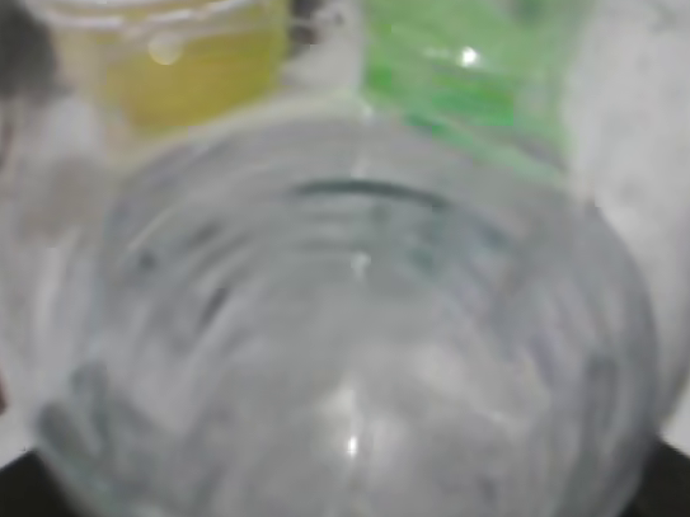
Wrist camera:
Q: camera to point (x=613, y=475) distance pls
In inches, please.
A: 2.8
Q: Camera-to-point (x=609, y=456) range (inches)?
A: 3.0
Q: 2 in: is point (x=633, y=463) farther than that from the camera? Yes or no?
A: yes
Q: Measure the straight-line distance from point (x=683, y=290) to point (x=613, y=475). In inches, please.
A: 4.4
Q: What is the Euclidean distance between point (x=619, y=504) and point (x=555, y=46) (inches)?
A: 9.4
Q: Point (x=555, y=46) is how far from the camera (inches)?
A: 10.4
